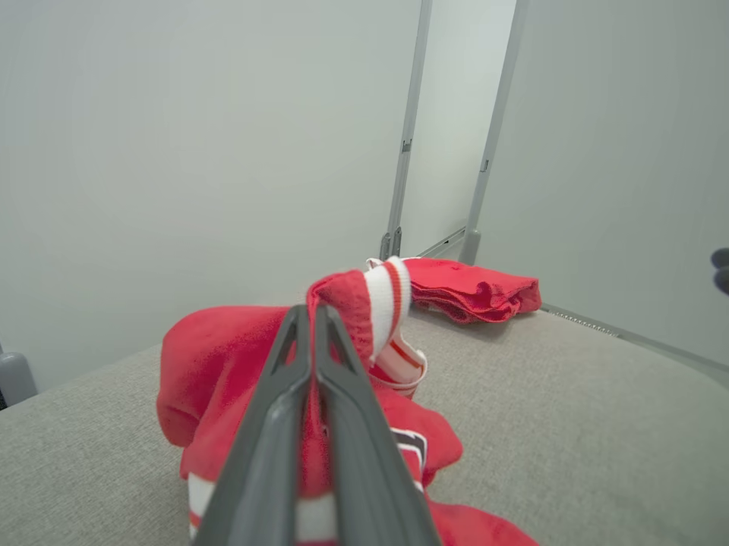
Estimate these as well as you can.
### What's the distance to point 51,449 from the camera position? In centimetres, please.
Close to 20.0 cm.

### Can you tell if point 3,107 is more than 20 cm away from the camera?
yes

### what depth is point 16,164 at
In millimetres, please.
Close to 412 mm.

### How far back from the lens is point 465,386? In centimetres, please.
Around 33.4 cm.

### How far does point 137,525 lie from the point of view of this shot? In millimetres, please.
It's 169 mm away.

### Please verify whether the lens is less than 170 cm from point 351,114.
yes

